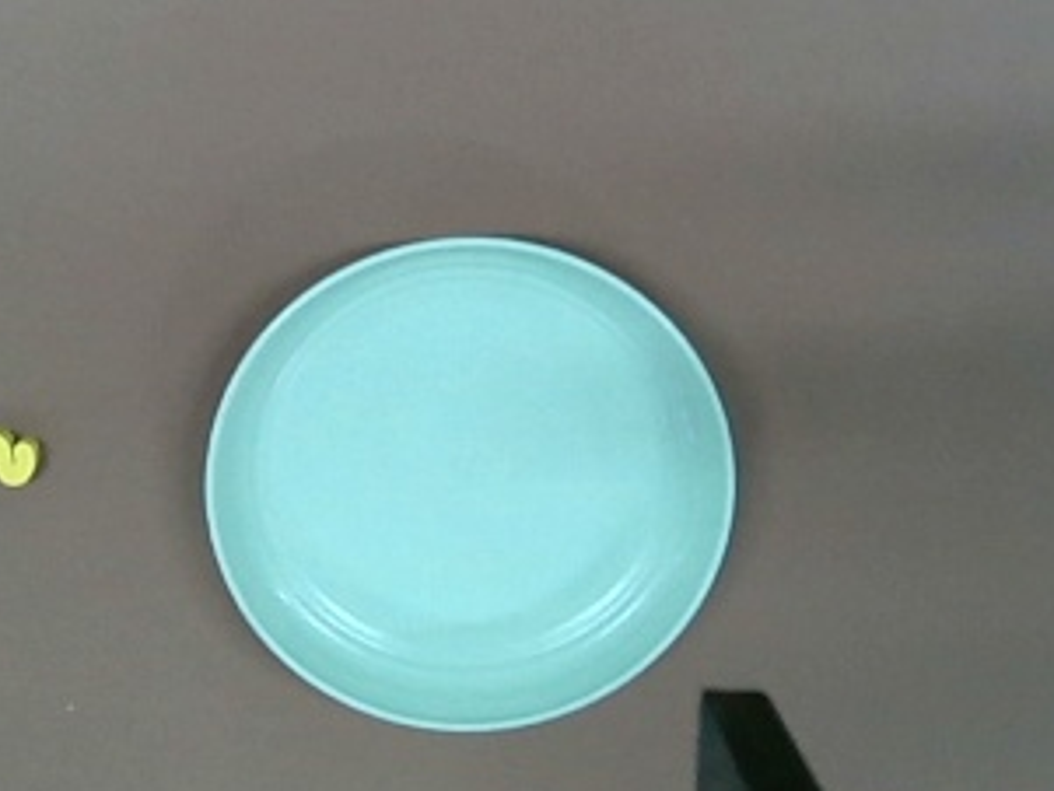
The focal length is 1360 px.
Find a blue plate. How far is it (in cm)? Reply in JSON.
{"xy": [474, 449], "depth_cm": 52.5}
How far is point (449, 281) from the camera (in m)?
0.505
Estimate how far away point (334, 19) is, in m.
0.493
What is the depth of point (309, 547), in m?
0.532
